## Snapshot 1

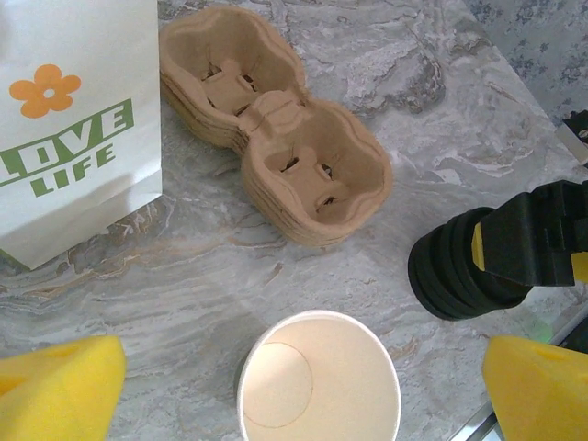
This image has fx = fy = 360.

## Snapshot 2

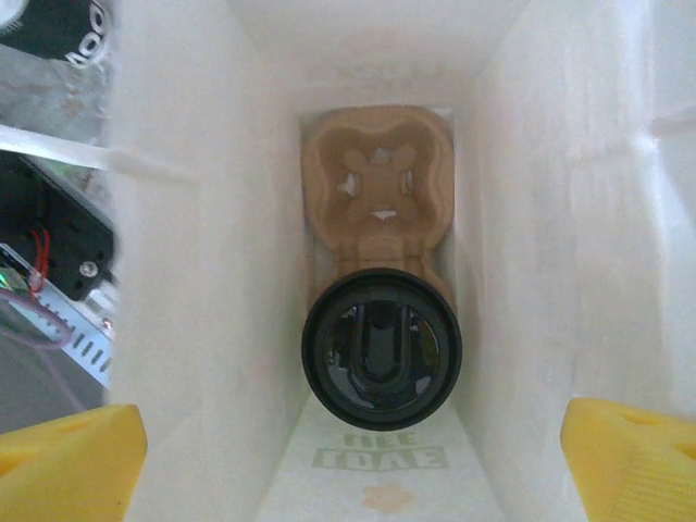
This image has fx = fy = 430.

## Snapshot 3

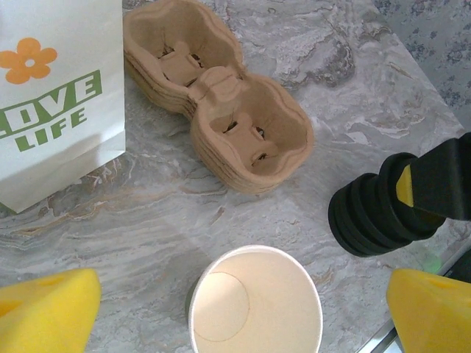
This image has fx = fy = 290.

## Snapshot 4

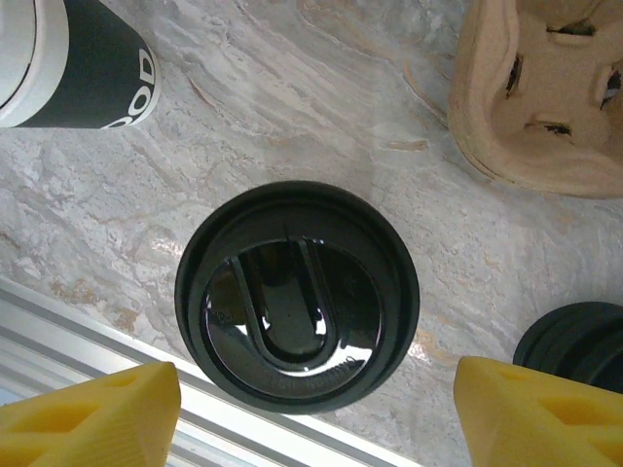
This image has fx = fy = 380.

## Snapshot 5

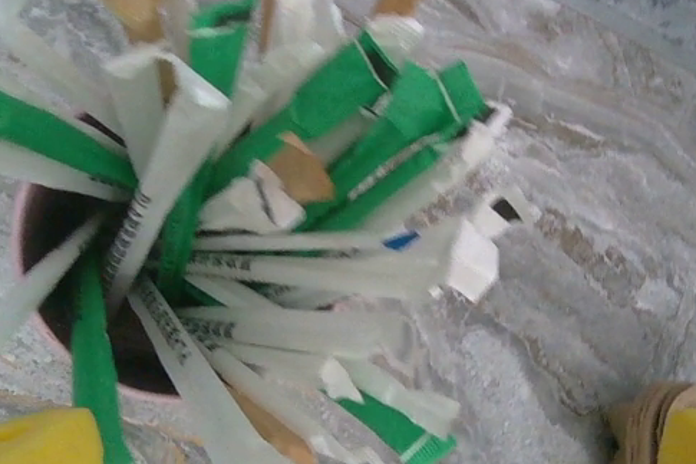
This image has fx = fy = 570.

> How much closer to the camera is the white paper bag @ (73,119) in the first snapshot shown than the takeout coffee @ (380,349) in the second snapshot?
2.3 inches
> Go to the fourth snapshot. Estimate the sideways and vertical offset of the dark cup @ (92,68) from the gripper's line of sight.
4.0 inches left and 2.6 inches up
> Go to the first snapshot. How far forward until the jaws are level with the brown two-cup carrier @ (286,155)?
8.8 inches
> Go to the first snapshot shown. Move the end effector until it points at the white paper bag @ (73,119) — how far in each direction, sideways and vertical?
4.1 inches left and 1.7 inches up
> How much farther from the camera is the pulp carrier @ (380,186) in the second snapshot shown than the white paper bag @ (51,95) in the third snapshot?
6.9 inches
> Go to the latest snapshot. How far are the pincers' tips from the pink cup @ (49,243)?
5.5 inches
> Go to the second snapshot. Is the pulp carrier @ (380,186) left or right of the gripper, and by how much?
0.9 inches right
